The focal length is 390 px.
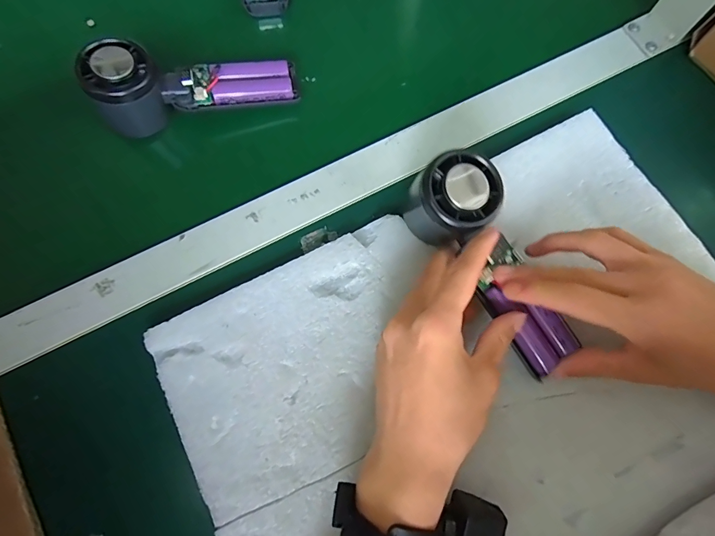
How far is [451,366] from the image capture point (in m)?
0.212

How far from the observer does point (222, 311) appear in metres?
0.285

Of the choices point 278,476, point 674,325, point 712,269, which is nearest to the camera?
point 674,325

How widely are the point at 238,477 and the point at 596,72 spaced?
1.510 ft

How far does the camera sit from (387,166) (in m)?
0.331

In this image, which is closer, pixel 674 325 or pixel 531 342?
pixel 674 325

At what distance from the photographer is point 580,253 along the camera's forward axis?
0.260 m

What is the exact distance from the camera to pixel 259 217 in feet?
1.042

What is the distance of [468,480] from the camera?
0.847 ft

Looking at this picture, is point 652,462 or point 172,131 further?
point 172,131

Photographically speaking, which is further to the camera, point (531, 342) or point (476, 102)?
point (476, 102)

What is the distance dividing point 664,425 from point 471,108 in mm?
285

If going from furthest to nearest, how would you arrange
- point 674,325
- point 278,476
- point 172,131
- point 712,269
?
point 172,131
point 712,269
point 278,476
point 674,325

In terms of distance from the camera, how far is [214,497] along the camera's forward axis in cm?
25.5

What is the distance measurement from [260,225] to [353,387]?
14.6 centimetres

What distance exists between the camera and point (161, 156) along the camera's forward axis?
0.373 metres

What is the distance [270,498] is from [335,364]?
9.4 cm

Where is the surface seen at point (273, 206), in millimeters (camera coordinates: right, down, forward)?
(-69, -51, 320)

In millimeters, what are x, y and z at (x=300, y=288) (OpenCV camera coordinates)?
(-42, 15, 290)

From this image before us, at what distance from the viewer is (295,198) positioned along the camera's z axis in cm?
32.2

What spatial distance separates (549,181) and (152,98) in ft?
1.081

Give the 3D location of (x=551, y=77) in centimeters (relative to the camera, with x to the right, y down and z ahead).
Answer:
(18.6, -18.2, 37.4)

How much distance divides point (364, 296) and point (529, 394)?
0.441ft
